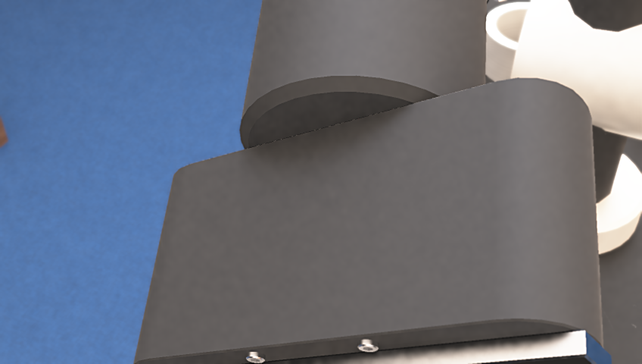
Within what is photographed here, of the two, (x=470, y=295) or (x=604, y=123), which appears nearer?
(x=470, y=295)

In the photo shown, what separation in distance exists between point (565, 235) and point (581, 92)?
0.48 metres

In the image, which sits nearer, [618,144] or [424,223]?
[424,223]

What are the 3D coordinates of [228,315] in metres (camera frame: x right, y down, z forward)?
(-0.025, 0.035, 0.230)

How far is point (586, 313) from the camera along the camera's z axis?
0.19 meters

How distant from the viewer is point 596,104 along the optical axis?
25.33 inches

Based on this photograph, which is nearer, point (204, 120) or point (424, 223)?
point (424, 223)

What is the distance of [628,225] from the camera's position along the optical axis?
72.5cm

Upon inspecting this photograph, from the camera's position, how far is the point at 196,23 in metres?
2.73

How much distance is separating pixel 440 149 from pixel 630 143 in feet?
2.25

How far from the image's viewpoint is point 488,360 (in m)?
0.19

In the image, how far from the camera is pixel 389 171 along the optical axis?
0.22 meters

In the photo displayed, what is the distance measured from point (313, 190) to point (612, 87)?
0.46 meters

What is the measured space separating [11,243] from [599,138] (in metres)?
1.64

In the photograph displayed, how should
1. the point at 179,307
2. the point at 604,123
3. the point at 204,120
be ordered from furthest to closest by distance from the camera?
the point at 204,120, the point at 604,123, the point at 179,307

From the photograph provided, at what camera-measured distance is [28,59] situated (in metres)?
2.58

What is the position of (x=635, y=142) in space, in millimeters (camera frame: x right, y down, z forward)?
(307, -39, 847)

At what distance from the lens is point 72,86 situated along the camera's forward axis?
2.48 m

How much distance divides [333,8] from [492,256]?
0.280 feet

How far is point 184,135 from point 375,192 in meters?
2.13

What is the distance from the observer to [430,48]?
0.765ft

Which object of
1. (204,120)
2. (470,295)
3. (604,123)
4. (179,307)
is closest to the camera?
(470,295)

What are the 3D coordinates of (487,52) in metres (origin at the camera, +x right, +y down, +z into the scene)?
(0.176, -0.137, 0.917)
